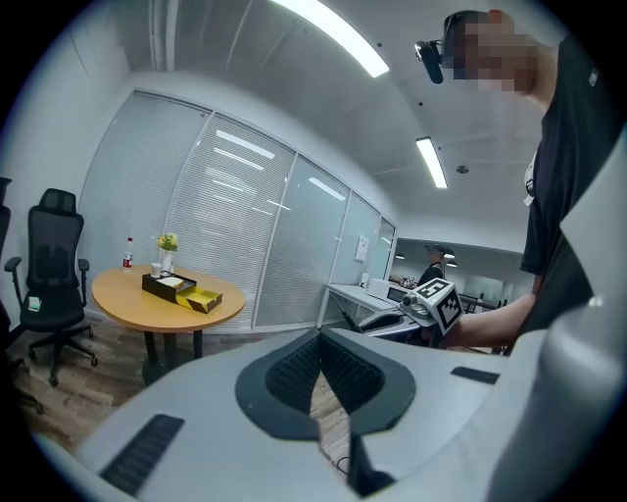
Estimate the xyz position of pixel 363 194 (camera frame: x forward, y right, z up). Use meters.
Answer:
(2.621, 0.933, 1.099)

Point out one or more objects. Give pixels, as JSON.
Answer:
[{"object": "container", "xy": [181, 290]}]

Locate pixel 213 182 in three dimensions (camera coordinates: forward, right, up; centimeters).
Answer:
(122.6, -101.5, 69.7)

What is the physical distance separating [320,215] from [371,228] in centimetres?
135.7

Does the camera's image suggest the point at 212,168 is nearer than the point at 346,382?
No

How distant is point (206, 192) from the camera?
120.4cm

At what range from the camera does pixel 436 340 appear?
188mm

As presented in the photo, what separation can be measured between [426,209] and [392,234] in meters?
1.172

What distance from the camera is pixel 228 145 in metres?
1.231

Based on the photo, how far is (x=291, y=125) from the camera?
160.8 centimetres

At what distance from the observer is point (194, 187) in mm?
1129

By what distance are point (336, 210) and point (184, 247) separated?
2.022 metres

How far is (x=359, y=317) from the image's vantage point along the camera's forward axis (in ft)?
9.718

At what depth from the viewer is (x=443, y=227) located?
2.865 m

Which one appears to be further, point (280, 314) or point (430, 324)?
point (280, 314)

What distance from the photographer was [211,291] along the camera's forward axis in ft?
2.511

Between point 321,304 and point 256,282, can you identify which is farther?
point 321,304

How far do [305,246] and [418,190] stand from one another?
3572mm
